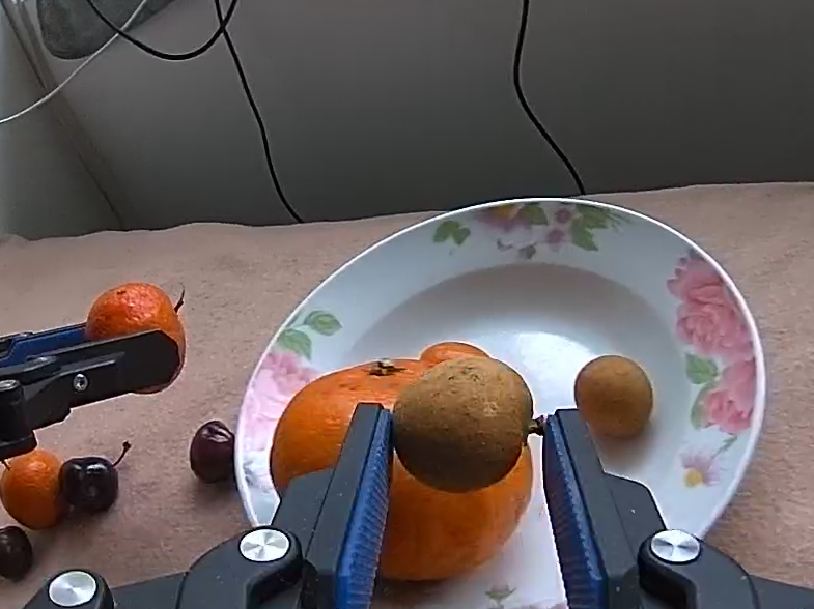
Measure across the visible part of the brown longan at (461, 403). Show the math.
Physical size ≈ 2.6 cm
Opposite edges: (458, 356), (468, 490)
Size in pixels = √((468 - 458)² + (490 - 356)²) = 134 px
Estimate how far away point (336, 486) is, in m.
0.092
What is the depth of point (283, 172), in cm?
52.3
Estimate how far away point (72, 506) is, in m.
0.238
